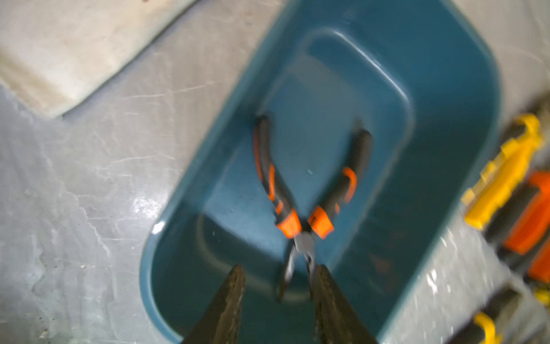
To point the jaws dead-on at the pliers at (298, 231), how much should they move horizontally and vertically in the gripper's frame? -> Right 1.9 cm, down 3.6 cm
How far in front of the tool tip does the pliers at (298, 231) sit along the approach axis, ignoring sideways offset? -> About 6.4 cm
